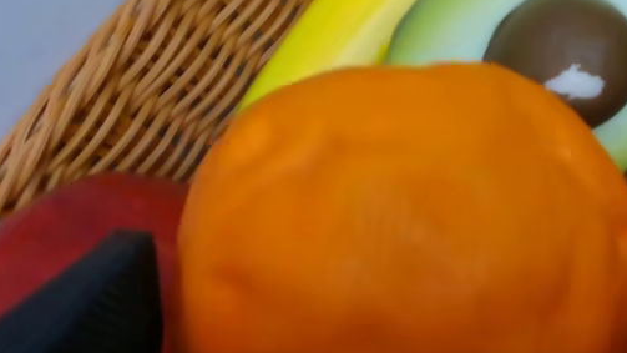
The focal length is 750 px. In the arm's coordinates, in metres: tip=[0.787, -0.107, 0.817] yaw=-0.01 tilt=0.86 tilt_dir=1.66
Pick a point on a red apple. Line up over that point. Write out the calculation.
Red apple: pixel (45, 236)
Going straight down, the gripper lands at: (416, 295)
Offset right in the picture ~ -0.066 m
Offset up in the picture ~ 0.007 m
Picture right, in the arm's axes = (cos(yaw), sin(yaw)) = (cos(-0.01), sin(-0.01)) = (1.000, -0.010)
Picture up, in the arm's axes = (-sin(yaw), cos(yaw)) = (0.010, 1.000)
Move = offset right * picture right + offset up * picture up = -0.066 * (1.000, -0.010) + 0.007 * (0.010, 1.000) = (-0.066, 0.008) m
New position = tip + move = (0.787, -0.107) + (-0.066, 0.008) = (0.721, -0.099) m
Length of the move = sqrt((-0.066)**2 + 0.008**2) = 0.066 m
Lined up before moving (within 0.02 m)? 0.066 >= 0.02, so no
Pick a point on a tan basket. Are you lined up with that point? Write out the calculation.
Tan basket: pixel (140, 102)
Going straight down, the gripper lands at: (416, 295)
Offset right in the picture ~ -0.075 m
Offset up in the picture ~ 0.055 m
Picture right, in the arm's axes = (cos(yaw), sin(yaw)) = (cos(-0.01), sin(-0.01)) = (1.000, -0.010)
Picture up, in the arm's axes = (-sin(yaw), cos(yaw)) = (0.010, 1.000)
Move = offset right * picture right + offset up * picture up = -0.075 * (1.000, -0.010) + 0.055 * (0.010, 1.000) = (-0.074, 0.056) m
New position = tip + move = (0.787, -0.107) + (-0.074, 0.056) = (0.713, -0.051) m
Length of the move = sqrt((-0.074)**2 + 0.056**2) = 0.093 m
Lined up (within 0.02 m)? 0.093 >= 0.02, so no
